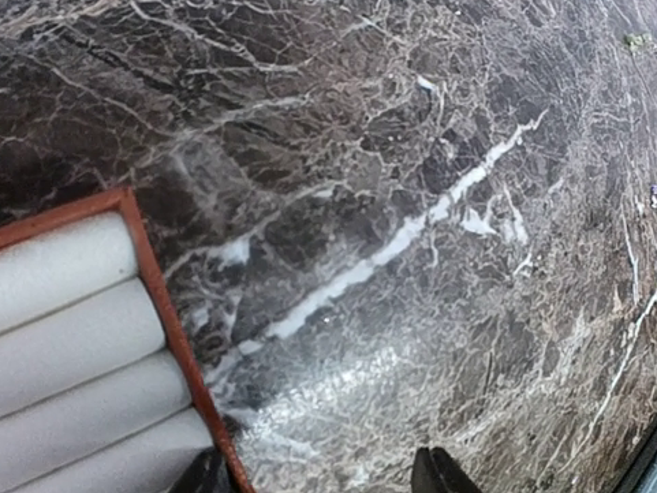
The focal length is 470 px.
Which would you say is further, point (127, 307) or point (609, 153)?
point (609, 153)

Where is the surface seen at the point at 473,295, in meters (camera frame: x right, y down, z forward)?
(0.054, 0.019, 0.169)

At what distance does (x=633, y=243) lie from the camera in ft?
0.867

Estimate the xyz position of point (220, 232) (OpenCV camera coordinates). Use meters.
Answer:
(-0.028, -0.003, 0.118)

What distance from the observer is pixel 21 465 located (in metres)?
0.073

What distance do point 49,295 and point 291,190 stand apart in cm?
7.1

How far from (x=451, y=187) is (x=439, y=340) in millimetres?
55

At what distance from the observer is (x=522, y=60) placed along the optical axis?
0.200 metres

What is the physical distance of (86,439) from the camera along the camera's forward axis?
0.082 m

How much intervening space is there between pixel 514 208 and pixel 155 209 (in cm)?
14.3

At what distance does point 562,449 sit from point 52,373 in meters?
0.232

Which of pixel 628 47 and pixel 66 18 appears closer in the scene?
pixel 66 18

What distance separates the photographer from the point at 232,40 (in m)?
0.121

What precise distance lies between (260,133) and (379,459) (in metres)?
0.108

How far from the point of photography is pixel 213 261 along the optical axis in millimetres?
116

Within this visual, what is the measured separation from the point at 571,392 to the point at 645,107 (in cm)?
24.3

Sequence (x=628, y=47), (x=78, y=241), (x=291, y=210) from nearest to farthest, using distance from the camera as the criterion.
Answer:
(x=78, y=241) < (x=291, y=210) < (x=628, y=47)

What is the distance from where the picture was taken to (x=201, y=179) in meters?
0.116

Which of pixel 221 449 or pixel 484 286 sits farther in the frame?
pixel 484 286

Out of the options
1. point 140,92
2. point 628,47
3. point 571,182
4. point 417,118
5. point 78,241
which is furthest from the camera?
point 628,47

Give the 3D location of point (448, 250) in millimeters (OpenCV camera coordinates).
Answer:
(43, 2, 163)

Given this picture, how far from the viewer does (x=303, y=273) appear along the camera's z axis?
0.131 meters

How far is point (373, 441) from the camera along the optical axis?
14.2 cm
